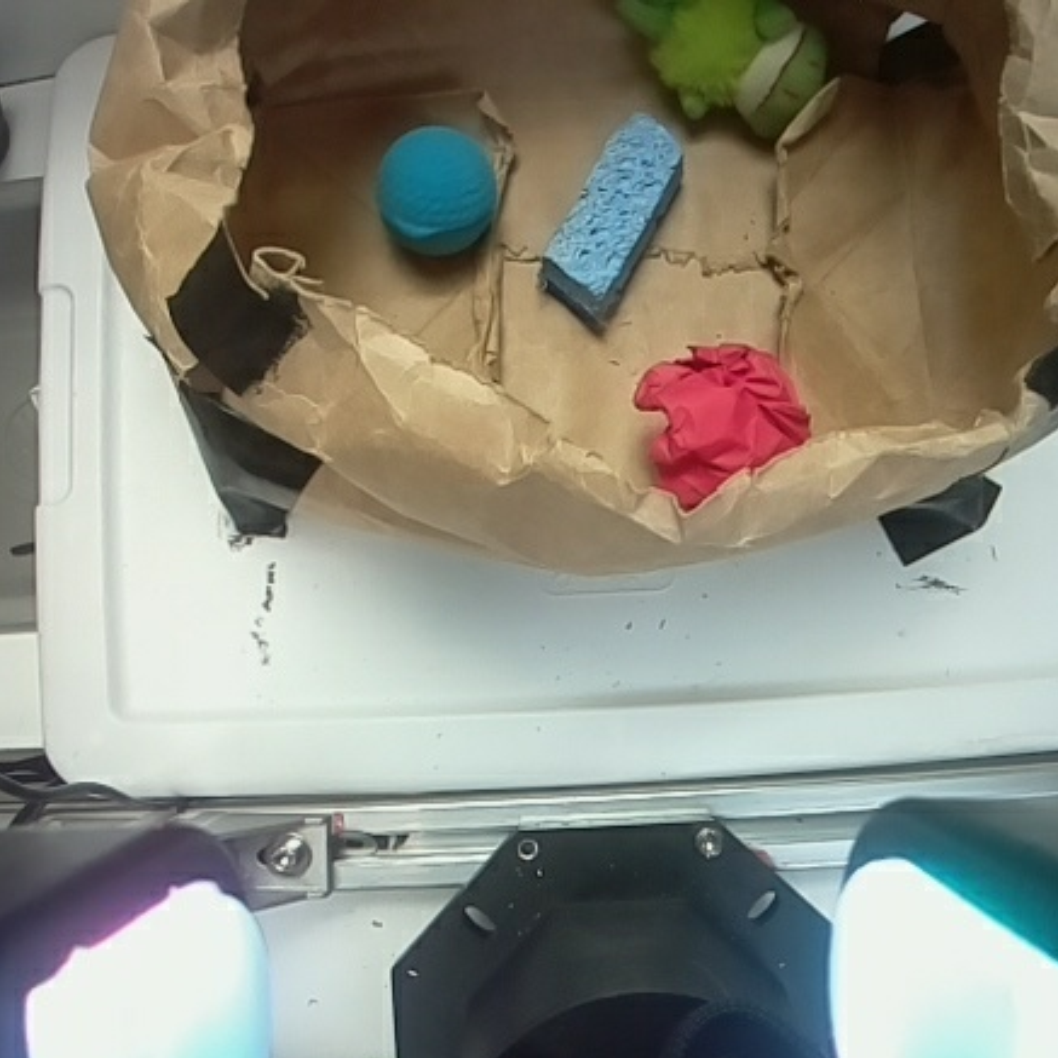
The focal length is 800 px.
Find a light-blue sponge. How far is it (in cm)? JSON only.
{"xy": [630, 192], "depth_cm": 27.3}
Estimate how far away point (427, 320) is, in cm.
28.9
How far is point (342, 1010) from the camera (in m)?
0.282
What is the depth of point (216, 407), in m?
0.197
